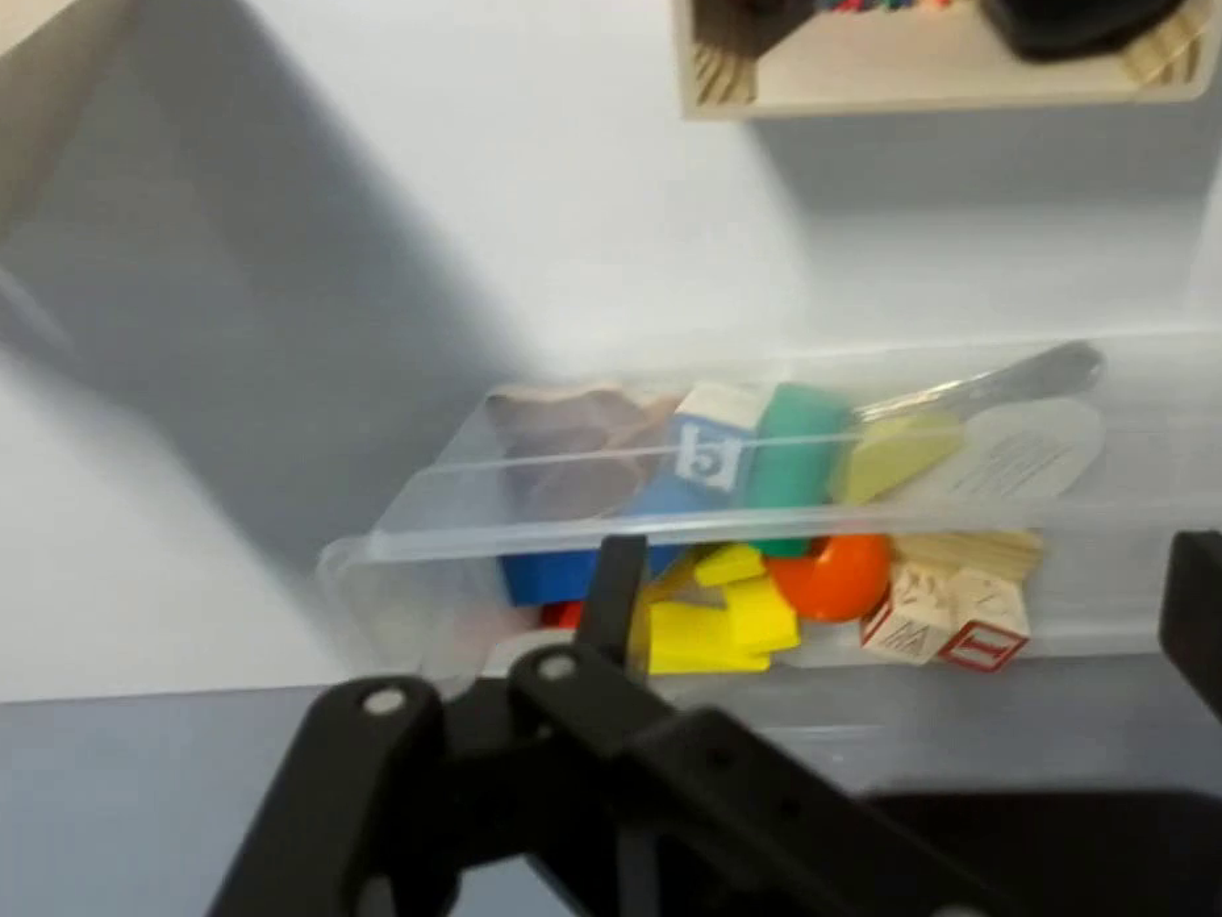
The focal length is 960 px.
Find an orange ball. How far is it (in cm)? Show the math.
Location: (829, 583)
Edge pixels: (784, 597), (891, 561)
Apparent size = sqrt((891 - 784)^2 + (597 - 561)^2) = 113 px
Actual size: about 4.6 cm
Distance = focal length * actual size / apparent size = 960 * 4.6 / 113 = 39.1 cm
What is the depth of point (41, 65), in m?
0.236
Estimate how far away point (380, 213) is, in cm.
34.2
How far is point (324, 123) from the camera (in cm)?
31.8
